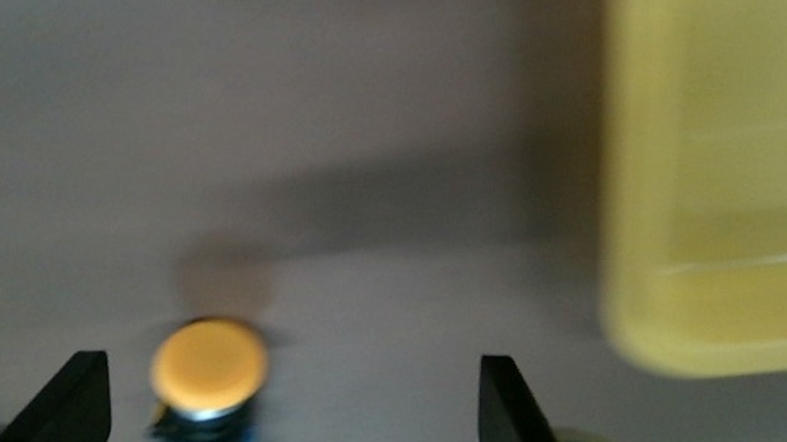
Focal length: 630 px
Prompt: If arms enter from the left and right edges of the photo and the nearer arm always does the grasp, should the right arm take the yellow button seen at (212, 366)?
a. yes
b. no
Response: b

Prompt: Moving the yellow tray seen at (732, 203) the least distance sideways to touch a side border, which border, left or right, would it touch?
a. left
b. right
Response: b

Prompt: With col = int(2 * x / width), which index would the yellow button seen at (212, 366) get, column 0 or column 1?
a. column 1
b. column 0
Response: b

